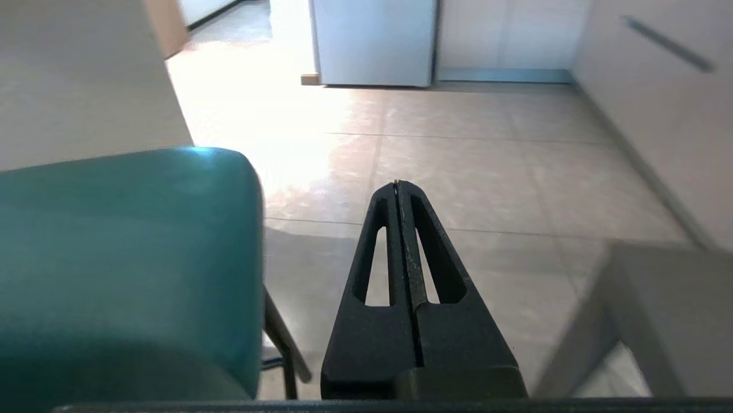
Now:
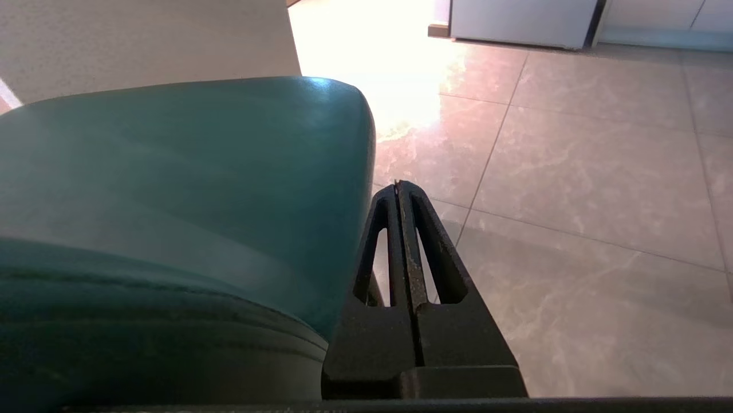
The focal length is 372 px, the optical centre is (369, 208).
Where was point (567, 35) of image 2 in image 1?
[415, 76]
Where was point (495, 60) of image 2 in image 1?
[363, 100]
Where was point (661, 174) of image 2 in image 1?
[501, 174]
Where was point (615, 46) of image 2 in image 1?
[451, 82]
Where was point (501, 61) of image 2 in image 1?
[368, 101]
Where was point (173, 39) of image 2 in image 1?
[57, 98]
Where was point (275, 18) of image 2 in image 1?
[158, 75]
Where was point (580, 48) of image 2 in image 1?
[427, 85]
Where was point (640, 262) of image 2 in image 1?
[499, 241]
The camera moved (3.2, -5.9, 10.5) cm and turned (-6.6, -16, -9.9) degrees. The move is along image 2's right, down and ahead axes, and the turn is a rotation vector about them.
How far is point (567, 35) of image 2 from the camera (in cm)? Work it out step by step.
In image 1: (415, 76)
Lens distortion: small
With the camera's turn undone = (415, 76) rotated by (6.6, 16, 9.9) degrees = (563, 32)
Shift in x = 563 - 567 = -4 px, too small to triangulate
Depth ~ 163.0 cm
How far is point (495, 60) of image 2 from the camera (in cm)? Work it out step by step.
In image 1: (363, 100)
Lens distortion: small
With the camera's turn undone = (363, 100) rotated by (6.6, 16, 9.9) degrees = (496, 56)
Shift in y = 56 - 60 = -4 px, too small to triangulate
Depth ~ 167.9 cm
